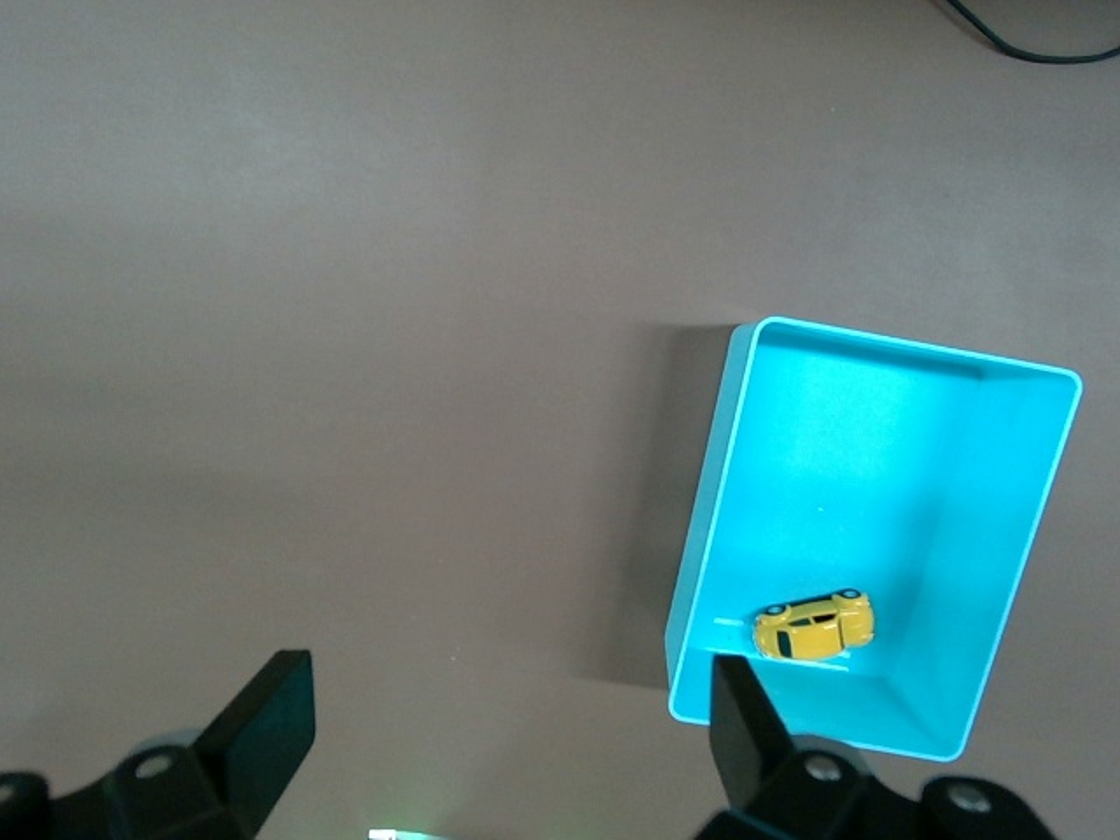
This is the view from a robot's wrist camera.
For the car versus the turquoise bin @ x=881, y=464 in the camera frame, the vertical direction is down.
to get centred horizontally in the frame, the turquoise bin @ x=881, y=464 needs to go left.
